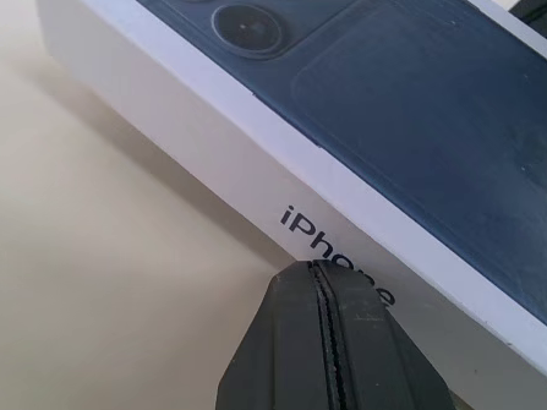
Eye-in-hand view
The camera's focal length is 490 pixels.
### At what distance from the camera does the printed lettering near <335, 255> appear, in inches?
3.6 inches.

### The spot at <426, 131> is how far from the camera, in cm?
10.2 centimeters.

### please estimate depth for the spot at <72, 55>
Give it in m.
0.103 meters.

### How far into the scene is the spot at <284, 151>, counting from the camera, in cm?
8.7 centimeters.

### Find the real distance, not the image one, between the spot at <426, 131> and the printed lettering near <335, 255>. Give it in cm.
3.4 centimeters.

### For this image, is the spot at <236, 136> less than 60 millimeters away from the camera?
No.

